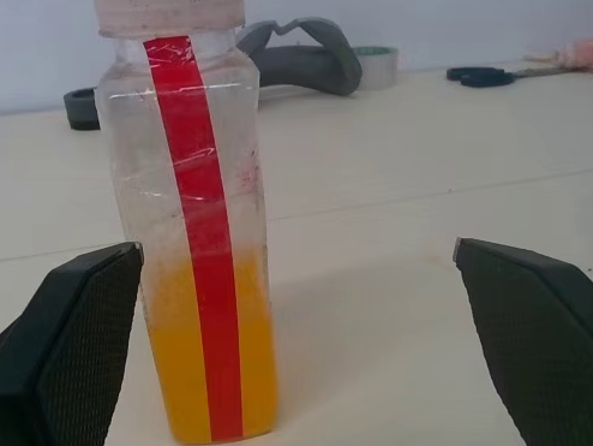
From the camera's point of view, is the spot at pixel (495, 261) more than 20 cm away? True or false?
False.
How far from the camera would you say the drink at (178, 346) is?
~14.4 cm.
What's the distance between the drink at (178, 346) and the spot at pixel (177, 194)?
~5.1 cm.
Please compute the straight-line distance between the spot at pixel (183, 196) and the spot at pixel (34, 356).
~7.0 cm.
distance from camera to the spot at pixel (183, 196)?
~12.4 cm.
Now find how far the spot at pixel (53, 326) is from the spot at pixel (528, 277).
~7.3 cm.
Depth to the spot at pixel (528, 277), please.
~7.9 cm.
